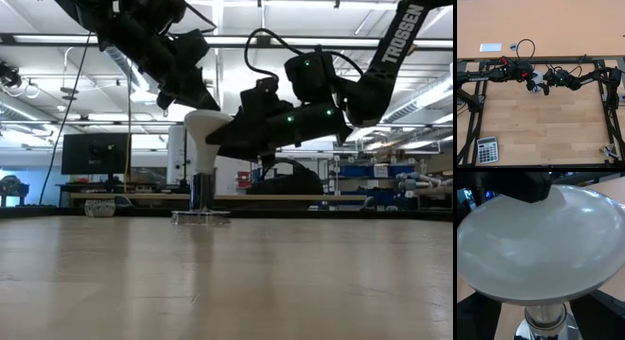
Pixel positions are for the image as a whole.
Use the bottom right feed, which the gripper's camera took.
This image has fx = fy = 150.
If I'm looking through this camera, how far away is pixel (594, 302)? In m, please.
0.076 m
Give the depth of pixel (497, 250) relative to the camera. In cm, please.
6.5 cm
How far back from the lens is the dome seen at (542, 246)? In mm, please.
63 mm
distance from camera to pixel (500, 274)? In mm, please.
60 mm
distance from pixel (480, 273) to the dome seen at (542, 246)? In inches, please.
1.1 in
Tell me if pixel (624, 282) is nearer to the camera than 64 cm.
Yes
